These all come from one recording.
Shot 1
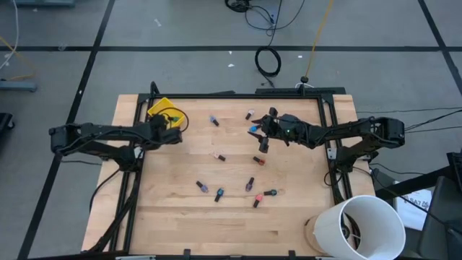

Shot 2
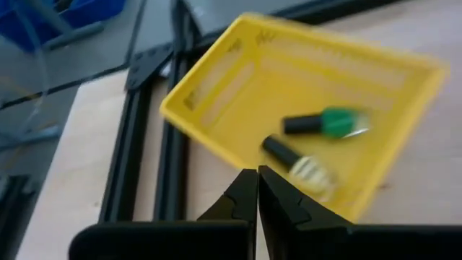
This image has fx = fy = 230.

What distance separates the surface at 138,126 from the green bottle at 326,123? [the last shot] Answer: About 0.187 meters
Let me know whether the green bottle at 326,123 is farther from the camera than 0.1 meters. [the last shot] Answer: Yes
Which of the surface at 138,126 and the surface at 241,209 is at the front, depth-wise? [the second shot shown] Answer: The surface at 241,209
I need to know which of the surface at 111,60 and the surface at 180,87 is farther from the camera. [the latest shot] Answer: The surface at 111,60
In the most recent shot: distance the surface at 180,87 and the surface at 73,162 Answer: About 0.186 meters
